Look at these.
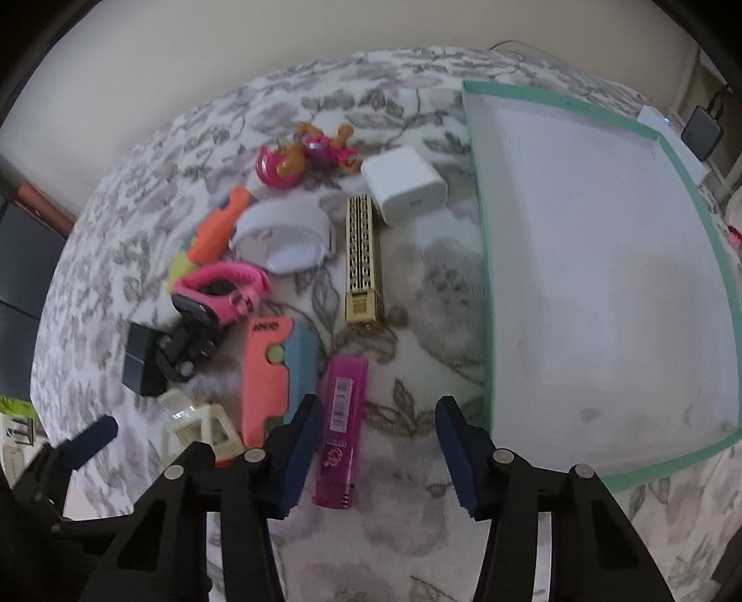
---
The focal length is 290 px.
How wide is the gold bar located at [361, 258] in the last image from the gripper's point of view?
Around 1.8 cm
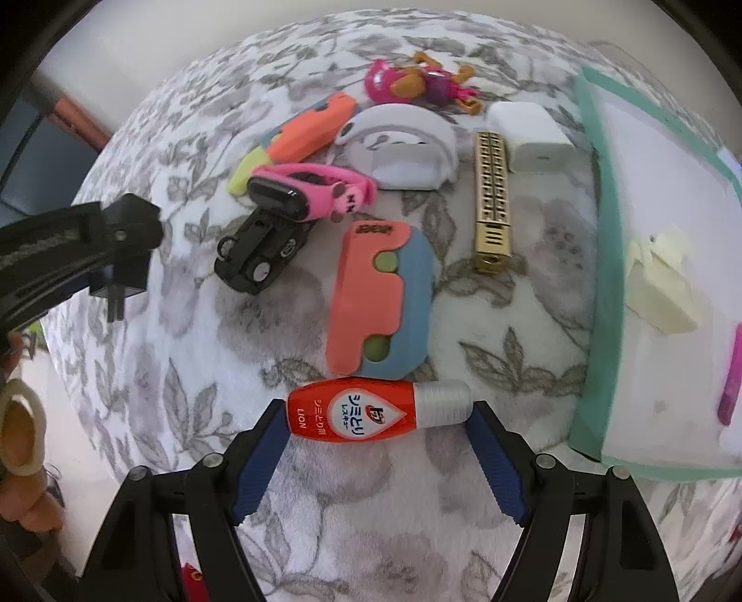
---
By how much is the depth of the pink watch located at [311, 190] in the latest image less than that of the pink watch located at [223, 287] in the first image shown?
5.3 cm
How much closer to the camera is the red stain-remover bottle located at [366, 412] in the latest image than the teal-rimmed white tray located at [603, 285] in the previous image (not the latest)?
2.6 cm
